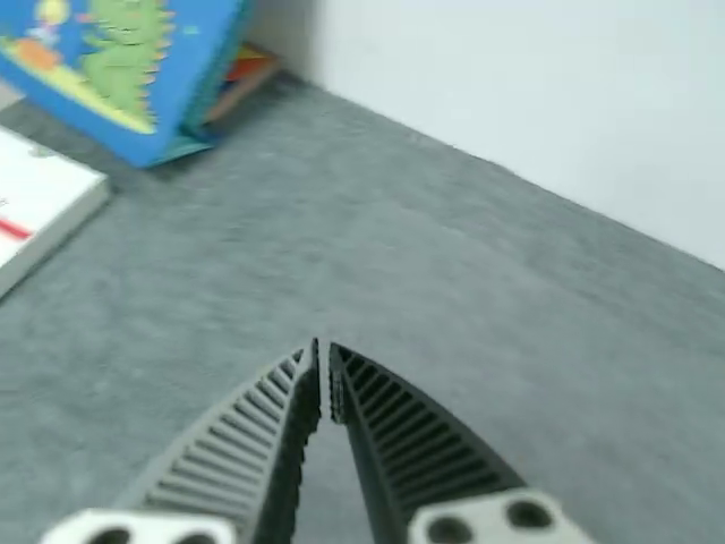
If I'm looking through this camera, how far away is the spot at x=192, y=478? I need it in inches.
3.3 inches
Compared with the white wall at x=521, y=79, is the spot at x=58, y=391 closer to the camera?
yes
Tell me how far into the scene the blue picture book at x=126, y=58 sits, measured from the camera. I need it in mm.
375 millimetres
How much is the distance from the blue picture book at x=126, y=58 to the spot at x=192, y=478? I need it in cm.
37.6 centimetres
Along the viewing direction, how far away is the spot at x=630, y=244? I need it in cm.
44.1 centimetres
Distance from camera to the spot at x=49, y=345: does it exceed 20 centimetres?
yes
